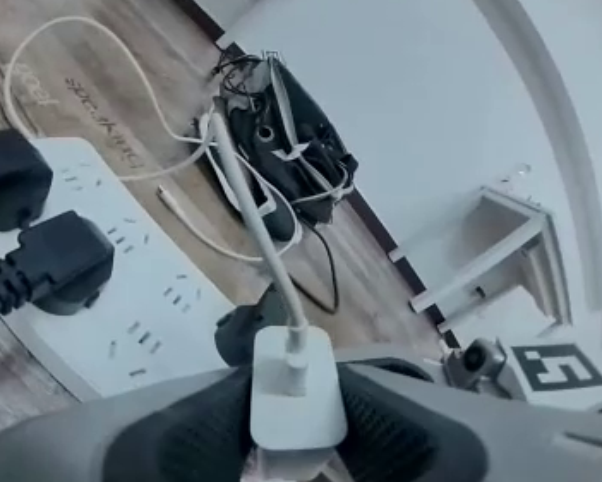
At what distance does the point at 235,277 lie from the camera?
230mm

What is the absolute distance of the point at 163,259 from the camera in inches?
5.38

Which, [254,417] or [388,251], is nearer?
[254,417]

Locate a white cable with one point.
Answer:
(258, 223)

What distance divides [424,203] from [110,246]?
168.0 cm

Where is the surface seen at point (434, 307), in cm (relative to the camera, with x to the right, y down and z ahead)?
(100.2, 49.7, 179.1)

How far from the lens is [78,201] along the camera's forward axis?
0.345 feet

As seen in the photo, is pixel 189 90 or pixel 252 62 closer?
pixel 189 90

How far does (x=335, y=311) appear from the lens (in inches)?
14.96

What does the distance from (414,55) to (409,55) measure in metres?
0.029

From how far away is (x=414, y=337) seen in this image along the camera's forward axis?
79.6 cm

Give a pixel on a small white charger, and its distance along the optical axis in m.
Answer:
[299, 391], 0.083 m

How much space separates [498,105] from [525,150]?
345 mm

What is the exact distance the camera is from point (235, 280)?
22.6cm

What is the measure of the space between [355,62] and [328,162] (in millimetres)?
1195

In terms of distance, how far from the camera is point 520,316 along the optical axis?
5.719ft

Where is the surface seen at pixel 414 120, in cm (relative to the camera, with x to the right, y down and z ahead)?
(64.9, -68.9, 135.2)

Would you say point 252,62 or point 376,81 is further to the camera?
point 376,81

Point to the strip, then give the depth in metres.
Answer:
(115, 311), 0.095 metres

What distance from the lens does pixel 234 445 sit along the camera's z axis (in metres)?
0.075
